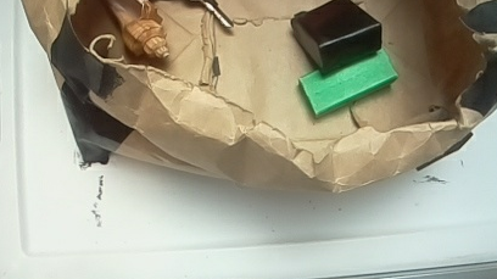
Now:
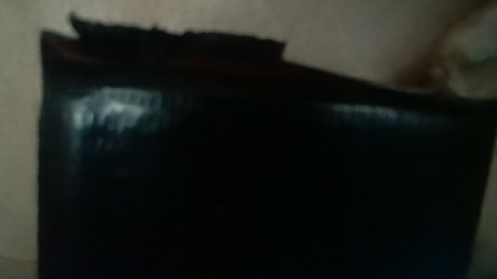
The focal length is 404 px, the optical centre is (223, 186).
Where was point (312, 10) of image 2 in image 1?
out of view
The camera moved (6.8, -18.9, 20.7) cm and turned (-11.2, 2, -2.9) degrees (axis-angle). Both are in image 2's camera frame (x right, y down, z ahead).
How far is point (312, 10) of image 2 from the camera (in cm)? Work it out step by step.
Match in image 1: out of view, so can't triangulate
Estimated depth ≈ 5.2 cm
